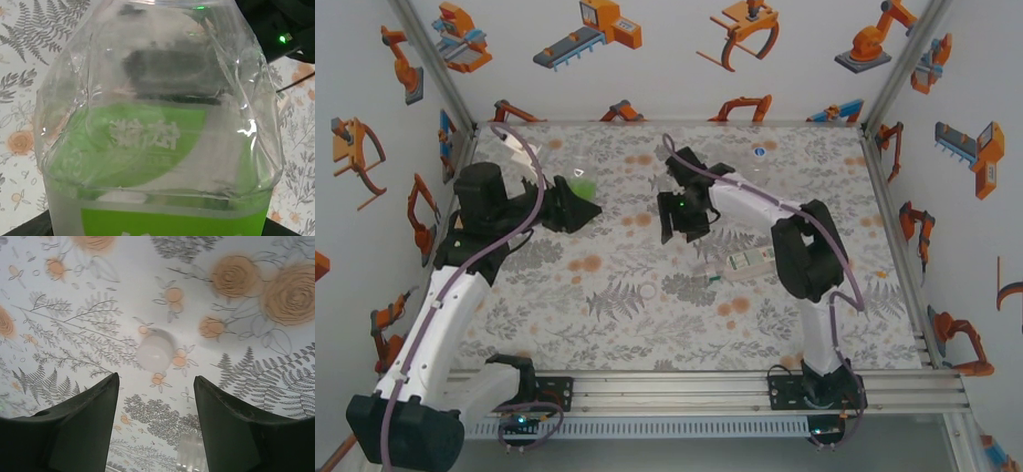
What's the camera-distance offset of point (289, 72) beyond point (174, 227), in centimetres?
59.0
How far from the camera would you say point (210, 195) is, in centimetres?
7.4
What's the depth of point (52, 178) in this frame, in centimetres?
7.7
